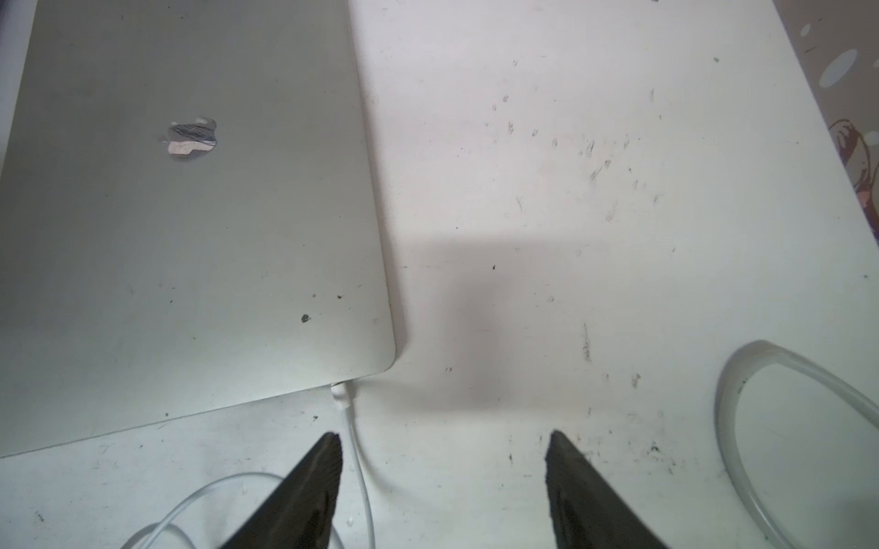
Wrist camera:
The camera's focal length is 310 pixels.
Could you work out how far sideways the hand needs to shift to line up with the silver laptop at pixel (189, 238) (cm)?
Left 14.5 centimeters
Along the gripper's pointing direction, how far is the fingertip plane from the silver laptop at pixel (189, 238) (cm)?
10.3 centimeters
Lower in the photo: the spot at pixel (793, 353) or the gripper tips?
The gripper tips
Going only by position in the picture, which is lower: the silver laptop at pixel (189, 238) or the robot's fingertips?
The robot's fingertips
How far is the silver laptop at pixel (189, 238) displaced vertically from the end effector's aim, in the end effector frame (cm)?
Up 2.5 centimeters
